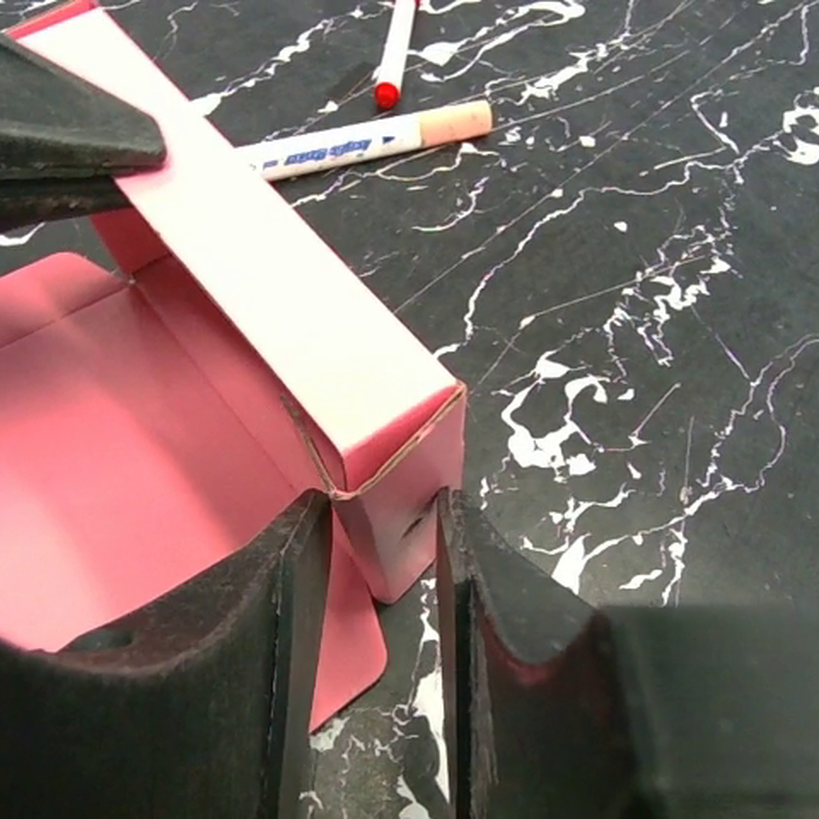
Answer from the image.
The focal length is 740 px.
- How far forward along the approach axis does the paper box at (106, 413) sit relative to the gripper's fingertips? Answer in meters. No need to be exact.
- ~0.05 m
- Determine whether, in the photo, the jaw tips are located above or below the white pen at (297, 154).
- Below
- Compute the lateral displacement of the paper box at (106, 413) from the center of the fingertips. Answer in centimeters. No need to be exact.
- 8 cm to the left
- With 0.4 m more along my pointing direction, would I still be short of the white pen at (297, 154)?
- Nope
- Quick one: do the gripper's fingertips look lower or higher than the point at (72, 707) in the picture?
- Higher
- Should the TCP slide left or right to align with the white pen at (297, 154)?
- Left
